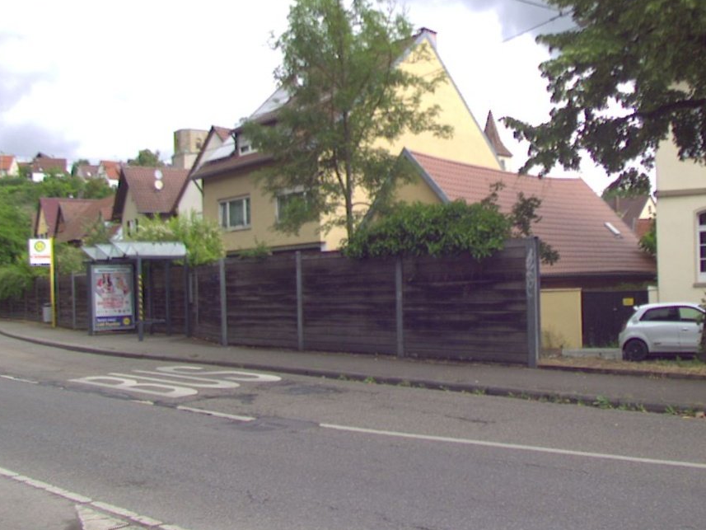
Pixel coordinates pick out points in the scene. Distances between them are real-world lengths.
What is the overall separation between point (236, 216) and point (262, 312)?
808 inches

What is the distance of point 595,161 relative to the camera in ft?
52.5

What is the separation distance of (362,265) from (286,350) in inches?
121

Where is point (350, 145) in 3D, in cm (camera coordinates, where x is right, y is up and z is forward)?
(-4, 248, 1764)

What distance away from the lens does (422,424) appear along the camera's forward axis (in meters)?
9.32

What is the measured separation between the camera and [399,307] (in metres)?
15.4

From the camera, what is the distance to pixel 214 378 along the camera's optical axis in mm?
14668

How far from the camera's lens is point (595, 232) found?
3508 centimetres

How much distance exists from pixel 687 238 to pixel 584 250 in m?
7.99

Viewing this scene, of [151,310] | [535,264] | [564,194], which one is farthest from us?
[564,194]

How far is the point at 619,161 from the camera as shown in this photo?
14.5 metres

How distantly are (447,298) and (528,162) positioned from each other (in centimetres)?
276

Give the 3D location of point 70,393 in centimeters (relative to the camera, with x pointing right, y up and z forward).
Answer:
(-469, -208, 1385)

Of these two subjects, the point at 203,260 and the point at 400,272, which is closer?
the point at 400,272

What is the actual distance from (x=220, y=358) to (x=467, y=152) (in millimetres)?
25013

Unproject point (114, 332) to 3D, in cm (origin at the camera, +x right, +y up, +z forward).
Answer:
(-766, -212, 2676)

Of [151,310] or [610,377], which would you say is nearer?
[610,377]

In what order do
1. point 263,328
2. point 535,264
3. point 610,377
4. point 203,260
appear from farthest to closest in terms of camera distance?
point 203,260
point 263,328
point 535,264
point 610,377

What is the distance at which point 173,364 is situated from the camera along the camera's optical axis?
17.4 m

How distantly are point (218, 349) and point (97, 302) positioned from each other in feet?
28.7

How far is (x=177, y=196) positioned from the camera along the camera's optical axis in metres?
59.2

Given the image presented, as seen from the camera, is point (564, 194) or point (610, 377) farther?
point (564, 194)

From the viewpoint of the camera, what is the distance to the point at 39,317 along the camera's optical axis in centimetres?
3735
